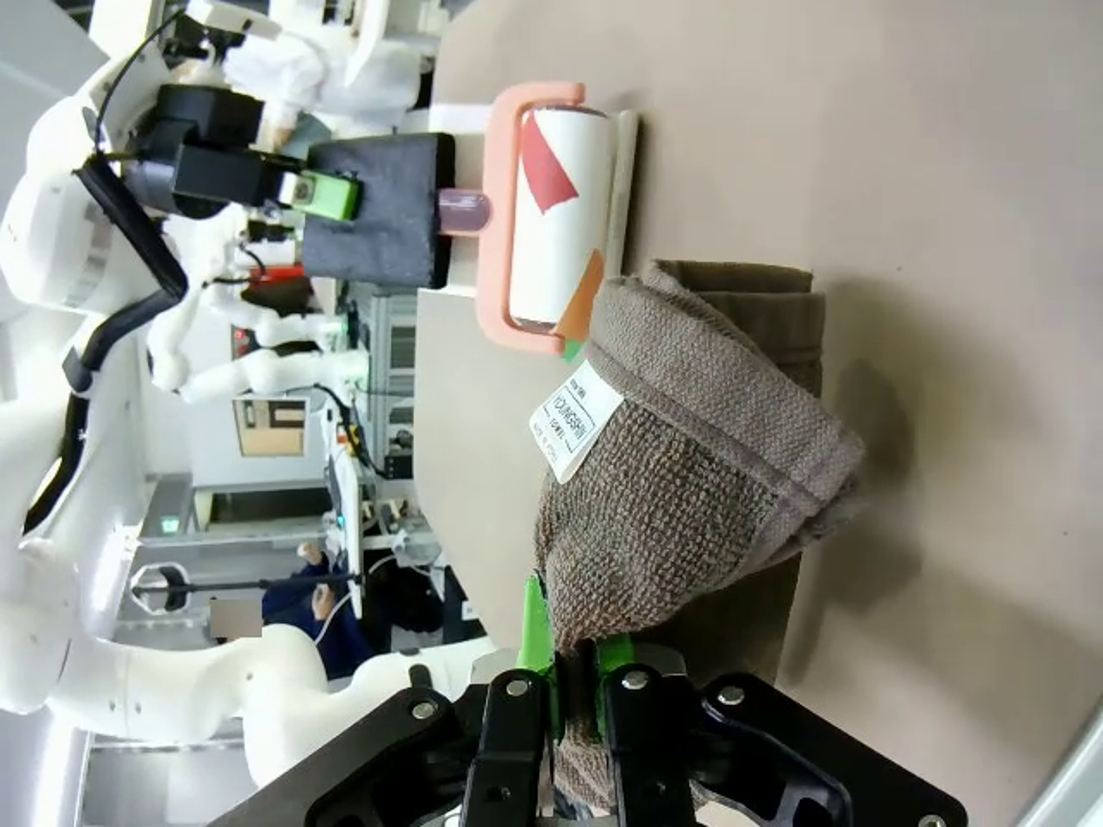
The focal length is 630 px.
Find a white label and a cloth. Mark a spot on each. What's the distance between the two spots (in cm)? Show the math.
White label: at (569, 422), depth ≈ 12.7 cm
Cloth: at (721, 469), depth ≈ 11.2 cm
Gap across the image ≈ 2.9 cm
Depth gap = 12.7 − 11.2 = 1.5 cm
Distance = √(gap across the image² + depth gap²) = √(2.9² + 1.5²) = 3.3 cm
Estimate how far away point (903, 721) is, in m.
0.168
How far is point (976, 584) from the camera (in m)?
0.148
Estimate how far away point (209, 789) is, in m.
2.859
